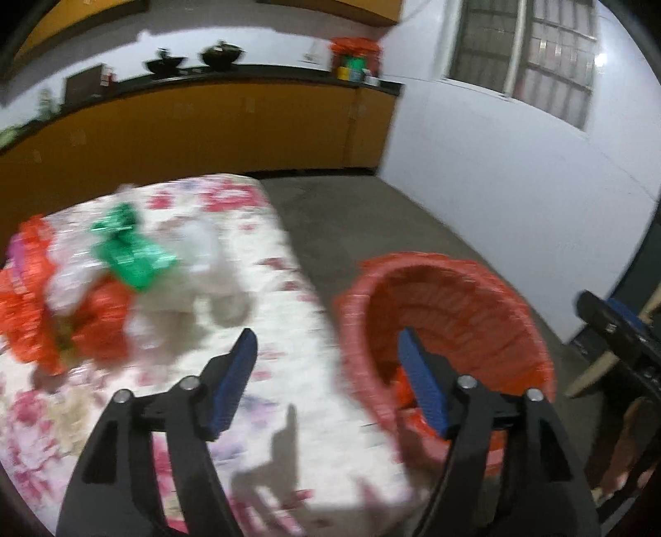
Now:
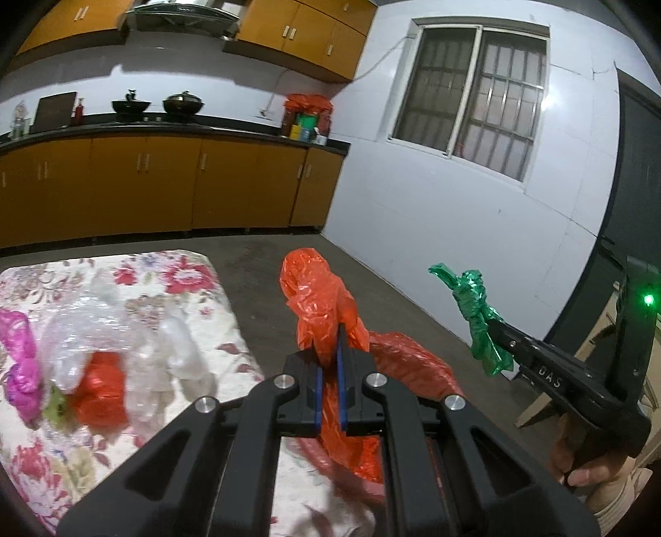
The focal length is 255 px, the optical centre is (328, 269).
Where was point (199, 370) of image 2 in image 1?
[227, 281]
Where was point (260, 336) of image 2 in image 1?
[313, 275]
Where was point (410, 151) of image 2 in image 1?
[466, 92]
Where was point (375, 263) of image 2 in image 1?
[434, 206]
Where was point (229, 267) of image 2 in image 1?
[282, 207]
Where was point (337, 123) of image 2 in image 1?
[387, 65]
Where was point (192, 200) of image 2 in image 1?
[240, 143]
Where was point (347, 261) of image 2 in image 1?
[404, 202]
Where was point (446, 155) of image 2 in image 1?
[503, 96]
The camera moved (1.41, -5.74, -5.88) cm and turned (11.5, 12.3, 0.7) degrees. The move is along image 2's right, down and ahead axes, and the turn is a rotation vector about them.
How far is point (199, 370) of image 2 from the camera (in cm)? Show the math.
Match in image 1: (227, 281)
Lens distortion: too large to triangulate
Depth ~ 22.5 cm
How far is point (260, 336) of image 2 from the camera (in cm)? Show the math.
Match in image 1: (313, 275)
Lens distortion: small
Without the rotation = (313, 275) rotated by (-11.5, -12.3, -0.7) degrees = (256, 329)
Parallax in y = 329 - 336 = -7 px, too small to triangulate
Depth ~ 103.8 cm
